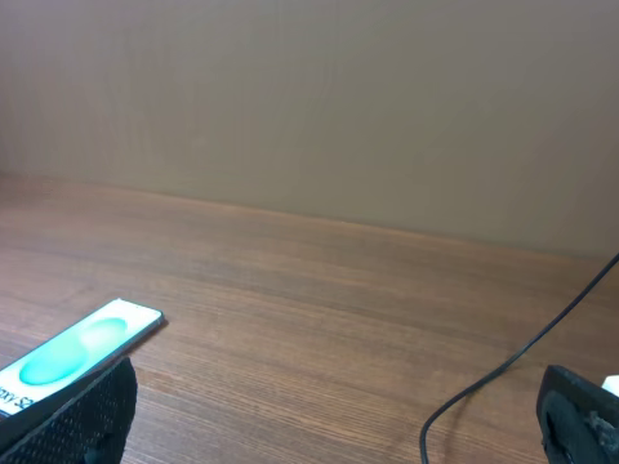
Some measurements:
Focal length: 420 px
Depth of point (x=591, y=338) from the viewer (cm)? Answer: 39
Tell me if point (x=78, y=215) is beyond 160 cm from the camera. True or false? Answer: False.
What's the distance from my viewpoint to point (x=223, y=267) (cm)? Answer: 52
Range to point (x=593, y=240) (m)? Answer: 0.54
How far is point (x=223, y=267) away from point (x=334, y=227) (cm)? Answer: 19
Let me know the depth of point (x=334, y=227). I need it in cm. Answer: 63
